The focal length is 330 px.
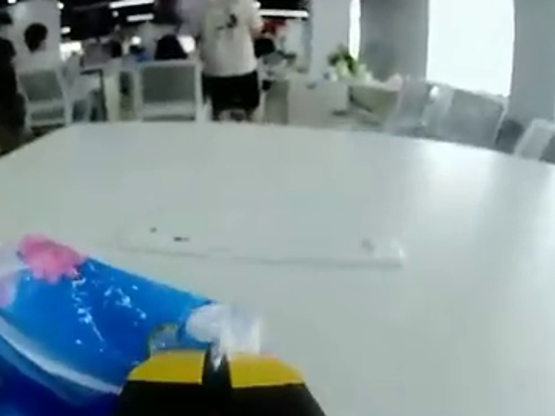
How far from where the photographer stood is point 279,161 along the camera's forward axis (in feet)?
1.90

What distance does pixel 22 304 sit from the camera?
88 mm

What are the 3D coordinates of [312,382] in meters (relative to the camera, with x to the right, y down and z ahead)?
(0.026, 0.110, 0.187)

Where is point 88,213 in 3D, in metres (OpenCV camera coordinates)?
(-0.229, 0.007, 0.352)

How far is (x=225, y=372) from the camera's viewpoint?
92 millimetres

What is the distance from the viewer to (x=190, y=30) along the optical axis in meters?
2.66

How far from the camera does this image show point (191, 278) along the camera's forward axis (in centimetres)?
26.9

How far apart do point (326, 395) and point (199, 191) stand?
1.056ft

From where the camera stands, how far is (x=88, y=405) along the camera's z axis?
0.08 metres

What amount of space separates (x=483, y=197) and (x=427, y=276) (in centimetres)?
31.3

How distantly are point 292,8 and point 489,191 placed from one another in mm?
5731

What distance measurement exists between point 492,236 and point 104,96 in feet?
11.28

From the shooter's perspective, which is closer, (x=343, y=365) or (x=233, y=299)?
(x=343, y=365)

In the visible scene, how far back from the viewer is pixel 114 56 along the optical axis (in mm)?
2835

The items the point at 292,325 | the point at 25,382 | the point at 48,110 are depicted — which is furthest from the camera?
the point at 48,110

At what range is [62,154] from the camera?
561mm

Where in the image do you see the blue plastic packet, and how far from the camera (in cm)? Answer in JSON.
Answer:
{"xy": [62, 344], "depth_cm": 8.8}

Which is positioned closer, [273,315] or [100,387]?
[100,387]
